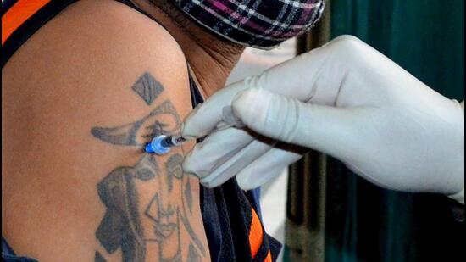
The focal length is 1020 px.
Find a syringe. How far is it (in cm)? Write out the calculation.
Location: (178, 140)
Opposite edges: (146, 150), (235, 118)
Size in pixels = sqrt((235 - 146)^2 + (150 - 118)^2) = 95 px
Physical size ≈ 5.0 cm
Depth = focal length * physical size / size in pixels = 1020 * 5.0 / 95 = 53.7 cm
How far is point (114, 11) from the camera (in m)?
0.552
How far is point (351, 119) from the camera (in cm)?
52.3
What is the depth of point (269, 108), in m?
0.505
